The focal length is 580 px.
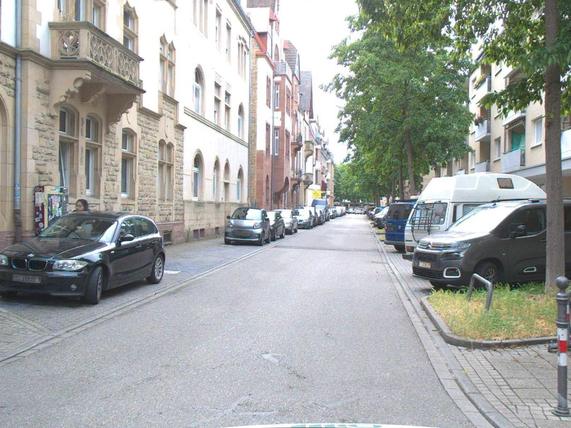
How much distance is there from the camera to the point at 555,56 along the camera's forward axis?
8.18 meters

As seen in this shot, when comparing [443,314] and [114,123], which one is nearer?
[443,314]

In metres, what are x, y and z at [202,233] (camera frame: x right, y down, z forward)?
(-3.83, 0.87, 26.98)

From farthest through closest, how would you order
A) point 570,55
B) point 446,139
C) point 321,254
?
point 446,139
point 321,254
point 570,55

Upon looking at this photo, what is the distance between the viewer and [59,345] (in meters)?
6.98

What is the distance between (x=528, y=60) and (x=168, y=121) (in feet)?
51.4

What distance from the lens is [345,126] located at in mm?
30261

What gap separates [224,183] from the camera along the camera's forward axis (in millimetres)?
30948

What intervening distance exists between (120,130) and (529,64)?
12.1 metres

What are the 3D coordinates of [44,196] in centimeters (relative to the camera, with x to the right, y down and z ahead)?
(-518, -35, 1261)

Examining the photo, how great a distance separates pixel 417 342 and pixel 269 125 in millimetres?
39380

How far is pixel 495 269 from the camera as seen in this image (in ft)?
36.2

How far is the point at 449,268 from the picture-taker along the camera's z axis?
1089 cm

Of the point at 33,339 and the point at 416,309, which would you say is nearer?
the point at 33,339

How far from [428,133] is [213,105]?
11.1 metres

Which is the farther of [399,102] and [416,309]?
[399,102]

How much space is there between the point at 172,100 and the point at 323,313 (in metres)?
14.7

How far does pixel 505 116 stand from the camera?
1050 centimetres

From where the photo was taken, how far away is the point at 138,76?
1612cm

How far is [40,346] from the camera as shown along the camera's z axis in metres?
7.00

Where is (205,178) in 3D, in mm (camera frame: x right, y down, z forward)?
(-3755, -1586, 27119)

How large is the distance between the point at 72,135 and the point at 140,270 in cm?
513

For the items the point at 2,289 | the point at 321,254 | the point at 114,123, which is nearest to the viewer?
the point at 2,289
